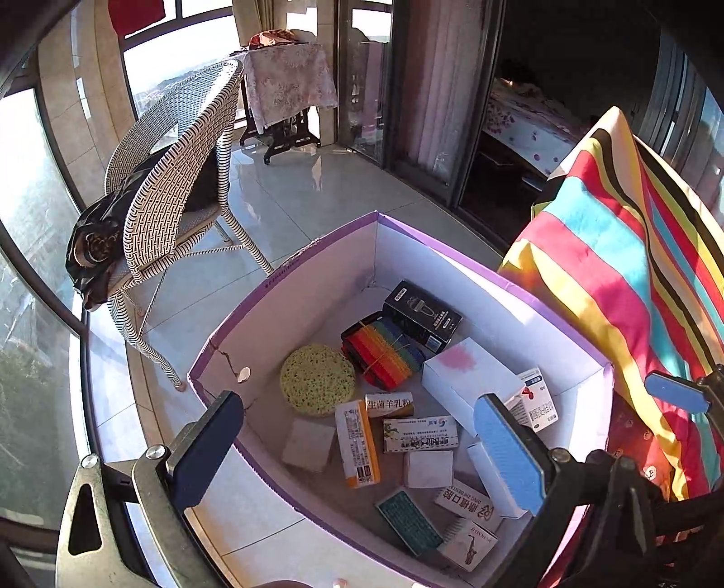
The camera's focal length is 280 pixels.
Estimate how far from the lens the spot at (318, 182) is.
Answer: Roughly 1.277 m.
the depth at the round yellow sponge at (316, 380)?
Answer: Roughly 0.278 m.
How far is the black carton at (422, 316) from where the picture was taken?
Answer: Roughly 0.295 m.
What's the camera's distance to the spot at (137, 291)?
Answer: Roughly 0.848 m.
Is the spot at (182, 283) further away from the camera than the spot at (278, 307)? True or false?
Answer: True.
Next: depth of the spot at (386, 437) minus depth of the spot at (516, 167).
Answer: Roughly -1.107 m.
